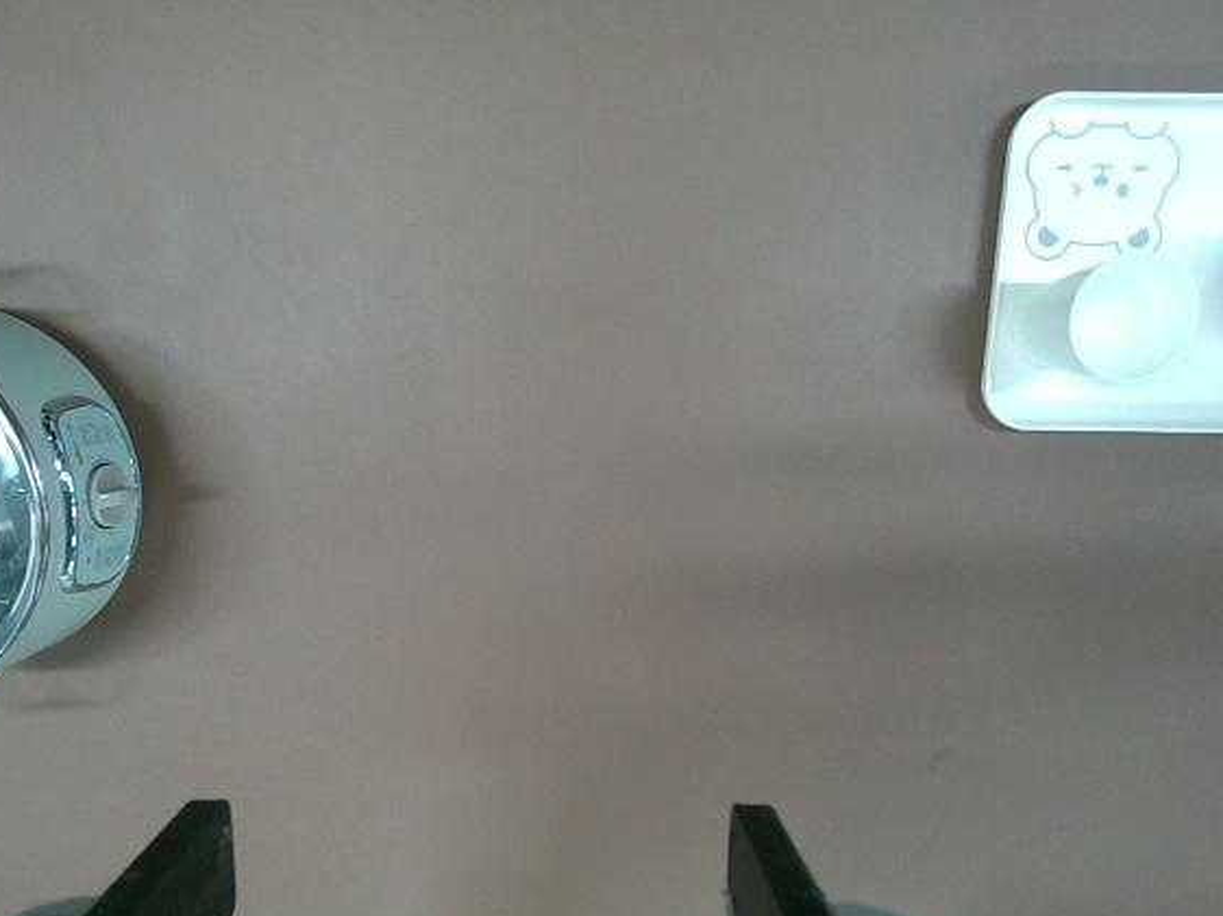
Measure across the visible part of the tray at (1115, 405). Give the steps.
Real size ≈ 22.5 cm
Edge pixels: (1102, 92), (1102, 431)
Size in the image = 431 − 92 = 339 px
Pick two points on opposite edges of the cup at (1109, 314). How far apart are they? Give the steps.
Real size ≈ 7.2 cm
Edge pixels: (1109, 260), (1109, 381)
Size in the image = 381 − 260 = 121 px
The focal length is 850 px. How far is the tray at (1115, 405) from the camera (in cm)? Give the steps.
Distance = focal length × real size ÷ size in the image = 850 × 22.5 ÷ 339 = 56.4 cm
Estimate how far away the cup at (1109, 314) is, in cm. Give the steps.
Distance = focal length × real size ÷ size in the image = 850 × 7.2 ÷ 121 = 50.6 cm
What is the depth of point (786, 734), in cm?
64.5
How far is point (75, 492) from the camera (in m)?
0.498
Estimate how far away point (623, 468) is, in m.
0.608
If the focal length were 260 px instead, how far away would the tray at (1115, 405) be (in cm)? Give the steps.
Distance = focal length × real size ÷ size in the image = 260 × 22.5 ÷ 339 = 17.3 cm
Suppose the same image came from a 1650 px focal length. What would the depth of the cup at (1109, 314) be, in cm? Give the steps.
Distance = focal length × real size ÷ size in the image = 1650 × 7.2 ÷ 121 = 98.2 cm
